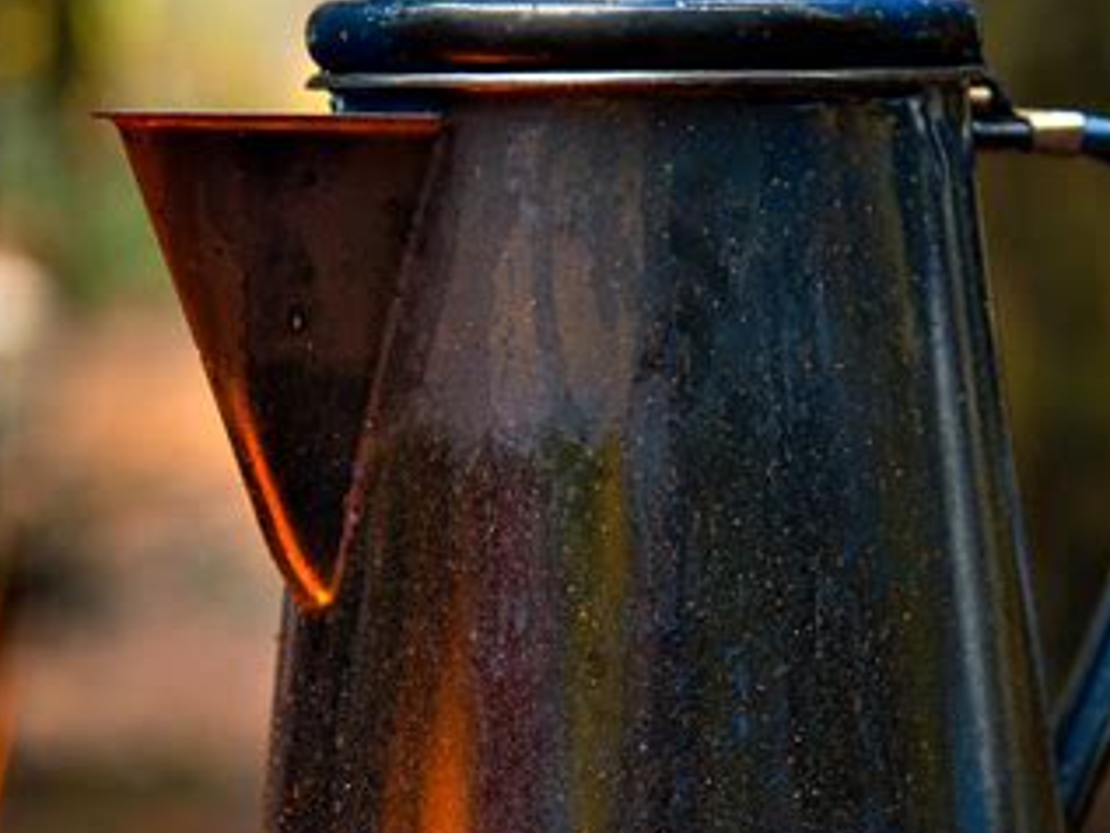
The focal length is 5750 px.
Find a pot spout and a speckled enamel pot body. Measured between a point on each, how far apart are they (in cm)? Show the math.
Pot spout: pixel (288, 295), depth ≈ 86.5 cm
Speckled enamel pot body: pixel (642, 617), depth ≈ 86.6 cm
Offset across the image ≈ 7.2 cm
Depth offset = 86.6 - 86.5 = 0.1 cm
Straight-line distance = sqrt(offset across the image^2 + depth offset^2) = sqrt(7.2^2 + 0.1^2) = 7.2 cm
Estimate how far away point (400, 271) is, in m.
0.874
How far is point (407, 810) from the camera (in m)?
0.871
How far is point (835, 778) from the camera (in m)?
0.868
